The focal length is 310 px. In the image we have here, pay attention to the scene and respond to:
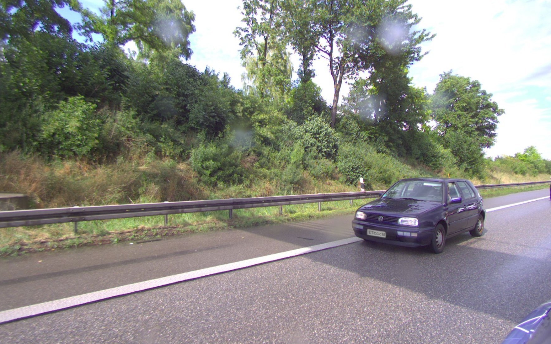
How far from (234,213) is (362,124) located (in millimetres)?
18132

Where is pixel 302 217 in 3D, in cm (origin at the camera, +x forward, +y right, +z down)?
(1018, 88, 144)

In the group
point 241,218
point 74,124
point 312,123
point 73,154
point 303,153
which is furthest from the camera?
point 312,123

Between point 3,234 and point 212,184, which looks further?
point 212,184

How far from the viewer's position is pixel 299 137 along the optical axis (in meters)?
18.2

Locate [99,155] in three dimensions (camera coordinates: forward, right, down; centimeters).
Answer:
(1128, -638, -58)

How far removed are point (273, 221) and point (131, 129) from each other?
726cm

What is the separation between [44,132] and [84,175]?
1750mm

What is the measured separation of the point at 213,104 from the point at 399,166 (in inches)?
614

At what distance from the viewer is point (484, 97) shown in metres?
36.6

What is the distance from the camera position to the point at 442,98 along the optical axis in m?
34.5

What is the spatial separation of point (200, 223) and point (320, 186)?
913 centimetres

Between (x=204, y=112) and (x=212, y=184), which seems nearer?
(x=212, y=184)

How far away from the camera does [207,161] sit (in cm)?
1197

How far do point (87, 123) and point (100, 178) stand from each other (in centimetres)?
225

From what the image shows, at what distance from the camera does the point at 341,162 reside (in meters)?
18.4

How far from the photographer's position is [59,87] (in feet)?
38.8

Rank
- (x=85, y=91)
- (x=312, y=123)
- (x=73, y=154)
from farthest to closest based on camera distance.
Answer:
(x=312, y=123), (x=85, y=91), (x=73, y=154)

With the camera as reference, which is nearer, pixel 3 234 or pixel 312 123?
pixel 3 234

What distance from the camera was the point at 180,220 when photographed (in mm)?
8672

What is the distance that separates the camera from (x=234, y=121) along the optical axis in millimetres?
16116

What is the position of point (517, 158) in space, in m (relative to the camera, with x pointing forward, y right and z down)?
(68.49, 53.13, -2.85)

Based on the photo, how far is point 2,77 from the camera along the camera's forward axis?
10197 mm
